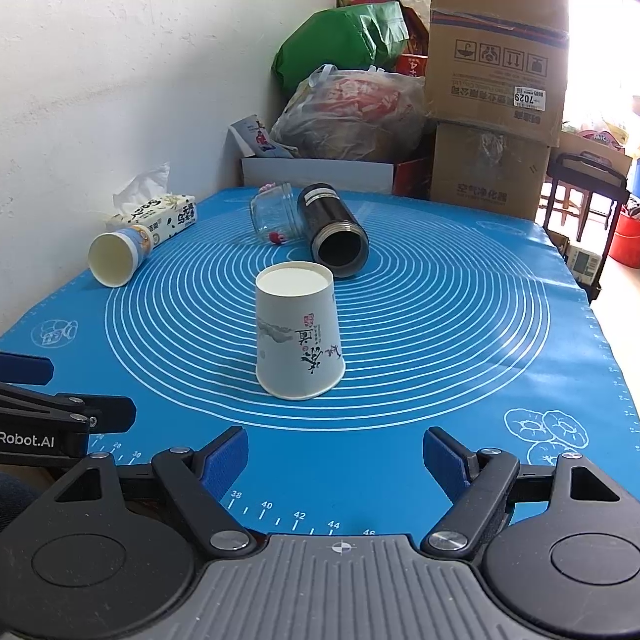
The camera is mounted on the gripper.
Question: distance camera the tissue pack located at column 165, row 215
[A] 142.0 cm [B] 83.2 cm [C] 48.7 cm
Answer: C

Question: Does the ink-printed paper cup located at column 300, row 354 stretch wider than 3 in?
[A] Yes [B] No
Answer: B

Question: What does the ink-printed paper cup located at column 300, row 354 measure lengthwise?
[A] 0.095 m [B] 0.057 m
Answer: A

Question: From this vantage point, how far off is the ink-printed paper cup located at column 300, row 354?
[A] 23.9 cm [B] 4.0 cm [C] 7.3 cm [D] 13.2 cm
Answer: A

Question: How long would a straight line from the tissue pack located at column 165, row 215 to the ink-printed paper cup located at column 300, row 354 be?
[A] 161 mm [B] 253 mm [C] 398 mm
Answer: C

